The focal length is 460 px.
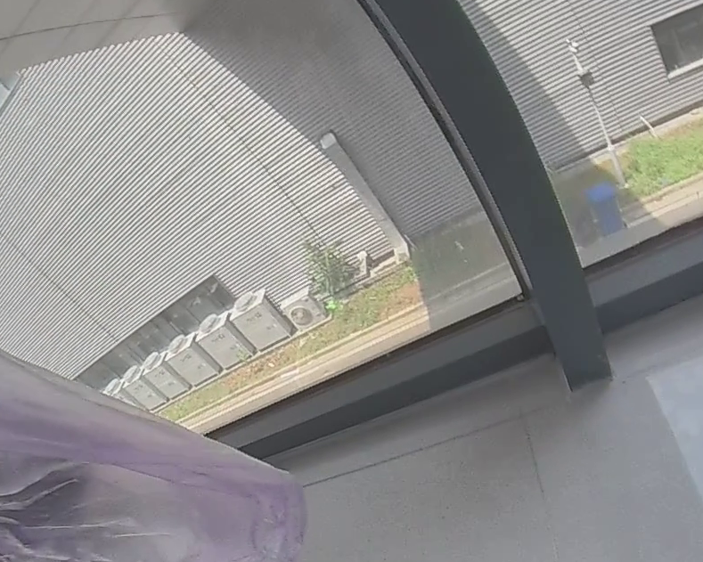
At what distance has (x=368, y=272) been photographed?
752mm

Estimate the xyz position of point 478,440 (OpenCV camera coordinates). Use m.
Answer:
(0.198, 0.228, 0.669)

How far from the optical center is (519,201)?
1.699 feet

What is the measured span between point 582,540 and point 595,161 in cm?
49.1

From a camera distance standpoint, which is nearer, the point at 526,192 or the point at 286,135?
the point at 526,192

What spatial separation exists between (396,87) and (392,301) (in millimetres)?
326

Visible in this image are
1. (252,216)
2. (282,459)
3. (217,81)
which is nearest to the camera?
(217,81)

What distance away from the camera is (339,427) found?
832mm

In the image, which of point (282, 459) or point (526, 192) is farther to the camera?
point (282, 459)

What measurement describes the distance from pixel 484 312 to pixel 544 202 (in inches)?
11.80

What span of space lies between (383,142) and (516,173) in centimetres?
20.6

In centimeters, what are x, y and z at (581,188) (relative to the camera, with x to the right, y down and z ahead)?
(32.8, -14.2, 66.7)

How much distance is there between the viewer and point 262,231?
0.717 meters

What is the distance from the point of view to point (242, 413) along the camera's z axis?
35.97 inches

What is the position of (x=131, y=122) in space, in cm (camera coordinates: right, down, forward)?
(-30.0, -24.2, 62.5)

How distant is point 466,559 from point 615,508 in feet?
0.637

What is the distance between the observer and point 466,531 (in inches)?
21.82

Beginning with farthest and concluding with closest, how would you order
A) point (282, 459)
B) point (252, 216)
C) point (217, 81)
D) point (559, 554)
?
point (282, 459) → point (252, 216) → point (217, 81) → point (559, 554)

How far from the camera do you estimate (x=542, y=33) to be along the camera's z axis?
0.564m

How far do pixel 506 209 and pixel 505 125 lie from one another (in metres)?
0.091

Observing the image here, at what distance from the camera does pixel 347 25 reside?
1.875 ft

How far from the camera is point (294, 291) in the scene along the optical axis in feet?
2.538

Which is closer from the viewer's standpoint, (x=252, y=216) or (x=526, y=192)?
(x=526, y=192)
